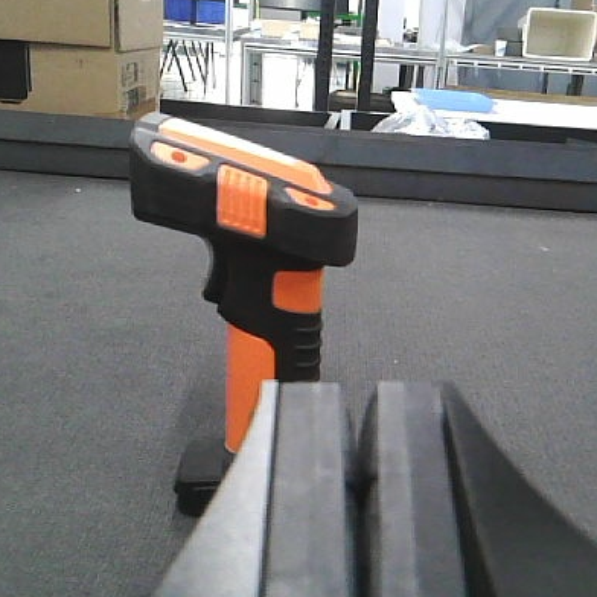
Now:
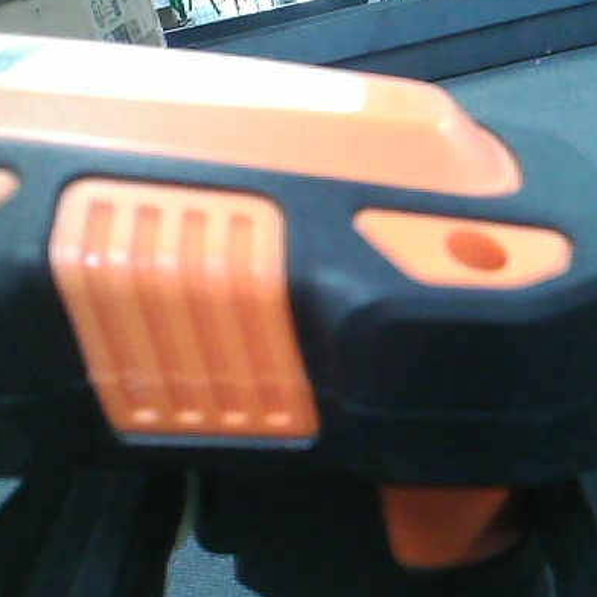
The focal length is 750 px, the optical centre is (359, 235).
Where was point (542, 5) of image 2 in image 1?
[443, 166]
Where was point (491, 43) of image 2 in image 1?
[402, 181]
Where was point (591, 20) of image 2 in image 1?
[473, 186]
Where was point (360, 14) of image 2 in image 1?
[316, 135]
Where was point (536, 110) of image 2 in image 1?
[416, 232]
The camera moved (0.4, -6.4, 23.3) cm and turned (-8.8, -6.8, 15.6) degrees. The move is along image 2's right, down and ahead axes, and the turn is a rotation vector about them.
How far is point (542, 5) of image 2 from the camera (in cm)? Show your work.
Match in image 1: (443, 166)
Lens distortion: small
With the camera's turn undone = (443, 166) rotated by (8.8, 6.8, -15.6) degrees = (499, 12)
Parallax in x = 499 - 542 = -43 px
Pixels from centre = 499 - 359 = 140 px
Depth = (focal length * move right - pixels from centre * move ahead) / parallax = (750 * 0.4 - 140 * 23.3) / (-43) = (300 - 3262) / (-43) = -2962 / (-43) = 68.9 cm
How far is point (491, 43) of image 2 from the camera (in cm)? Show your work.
Match in image 1: (402, 181)
Lens distortion: small
With the camera's turn undone = (402, 181) rotated by (8.8, 6.8, -15.6) degrees = (461, 40)
Parallax in x = 461 - 491 = -30 px
Pixels from centre = 461 - 359 = 102 px
Depth = (focal length * move right - pixels from centre * move ahead) / parallax = (750 * 0.4 - 102 * 23.3) / (-30) = (300 - 2376.6) / (-30) = -2076.6 / (-30) = 69.2 cm
